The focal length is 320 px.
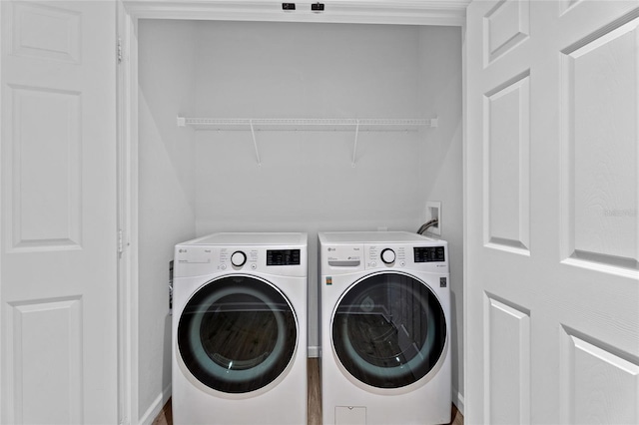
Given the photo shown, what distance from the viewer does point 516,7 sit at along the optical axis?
103 centimetres

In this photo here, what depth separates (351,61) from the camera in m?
2.38

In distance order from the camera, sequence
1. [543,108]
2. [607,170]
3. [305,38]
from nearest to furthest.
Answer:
[607,170]
[543,108]
[305,38]

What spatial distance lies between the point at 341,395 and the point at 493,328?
85cm

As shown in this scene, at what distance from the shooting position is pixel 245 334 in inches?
63.2

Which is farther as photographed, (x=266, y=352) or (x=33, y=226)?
(x=266, y=352)

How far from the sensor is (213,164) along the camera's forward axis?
2.34m

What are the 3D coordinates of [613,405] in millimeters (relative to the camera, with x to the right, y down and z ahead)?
(686, 451, 758)

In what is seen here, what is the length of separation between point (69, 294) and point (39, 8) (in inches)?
40.3

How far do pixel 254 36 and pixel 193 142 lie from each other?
0.88m

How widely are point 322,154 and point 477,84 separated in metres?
1.27

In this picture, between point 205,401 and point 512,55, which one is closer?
point 512,55

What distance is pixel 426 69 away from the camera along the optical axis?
223 centimetres

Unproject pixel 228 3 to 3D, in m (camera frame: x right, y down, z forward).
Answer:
(-0.38, -0.87, 1.34)

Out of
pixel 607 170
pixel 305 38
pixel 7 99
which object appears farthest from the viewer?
pixel 305 38

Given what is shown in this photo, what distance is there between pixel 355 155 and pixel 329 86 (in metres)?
0.53

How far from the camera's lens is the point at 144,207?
5.31 ft

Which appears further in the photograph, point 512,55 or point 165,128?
point 165,128

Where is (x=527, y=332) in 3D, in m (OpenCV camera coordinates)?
(0.65, 0.37, 1.01)

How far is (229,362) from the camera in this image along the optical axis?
1602mm

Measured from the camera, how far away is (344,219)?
2.40 metres

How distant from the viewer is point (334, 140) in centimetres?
237

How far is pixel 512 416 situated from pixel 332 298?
829 mm
